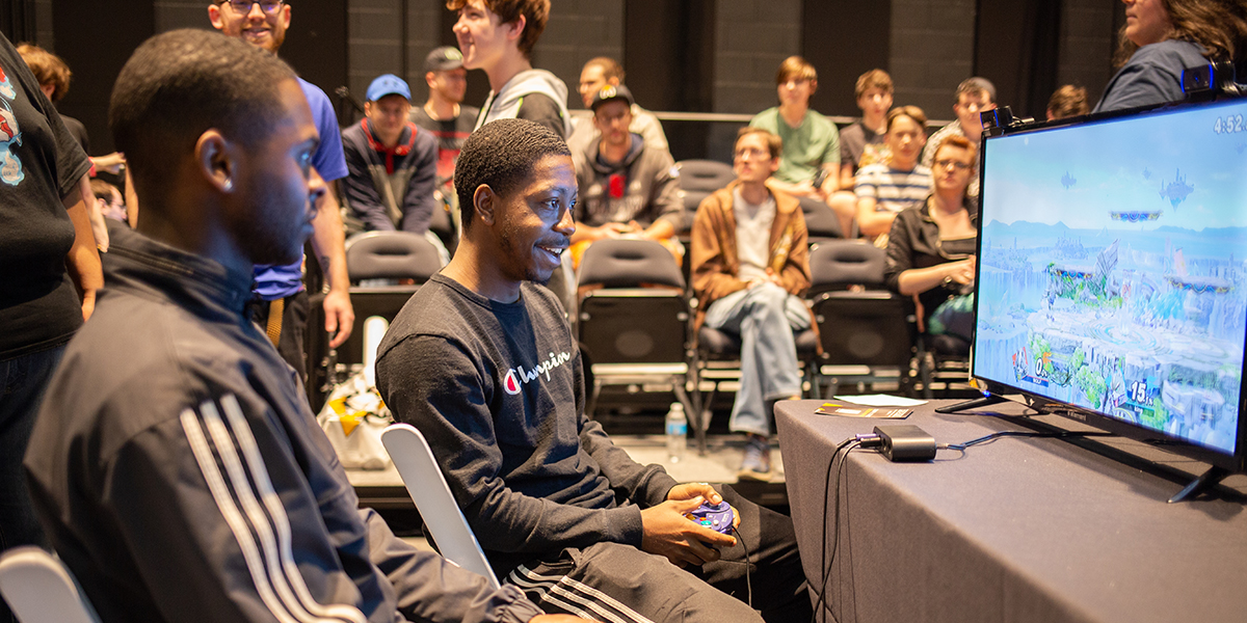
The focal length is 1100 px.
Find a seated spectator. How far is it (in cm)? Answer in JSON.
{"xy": [754, 287], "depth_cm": 378.3}
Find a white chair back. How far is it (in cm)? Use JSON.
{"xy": [435, 498], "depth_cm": 173.4}
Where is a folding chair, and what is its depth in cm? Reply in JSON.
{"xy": [634, 318], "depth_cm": 388.4}
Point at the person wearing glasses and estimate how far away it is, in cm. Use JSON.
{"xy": [940, 243], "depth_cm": 384.3}
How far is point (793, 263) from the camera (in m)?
4.077
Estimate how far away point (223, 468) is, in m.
1.306
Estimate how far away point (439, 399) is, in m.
1.807
